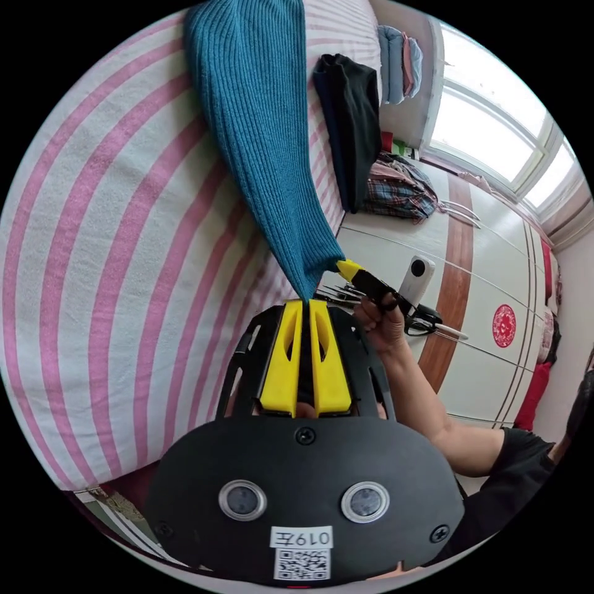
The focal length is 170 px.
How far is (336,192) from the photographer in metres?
0.39

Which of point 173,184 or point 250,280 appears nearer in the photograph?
point 173,184

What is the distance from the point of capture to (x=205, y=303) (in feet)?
0.53

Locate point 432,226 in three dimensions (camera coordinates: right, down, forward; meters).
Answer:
(0.985, -0.555, 1.001)

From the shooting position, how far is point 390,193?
935 millimetres

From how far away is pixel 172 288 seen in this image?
0.399ft

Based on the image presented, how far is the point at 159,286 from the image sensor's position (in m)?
0.11

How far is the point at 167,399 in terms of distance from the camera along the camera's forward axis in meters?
0.14

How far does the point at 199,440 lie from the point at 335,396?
5.4 cm

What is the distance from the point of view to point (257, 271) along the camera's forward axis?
227mm

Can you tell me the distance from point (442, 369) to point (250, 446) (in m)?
1.27

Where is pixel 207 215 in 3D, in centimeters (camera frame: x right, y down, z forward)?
(-8.1, -7.4, 12.8)

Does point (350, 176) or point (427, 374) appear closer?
point (350, 176)

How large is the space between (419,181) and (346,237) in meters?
0.80

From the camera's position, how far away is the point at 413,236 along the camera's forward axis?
1.01 metres

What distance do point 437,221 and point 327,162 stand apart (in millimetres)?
1265

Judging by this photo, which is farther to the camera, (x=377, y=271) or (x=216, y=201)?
(x=377, y=271)
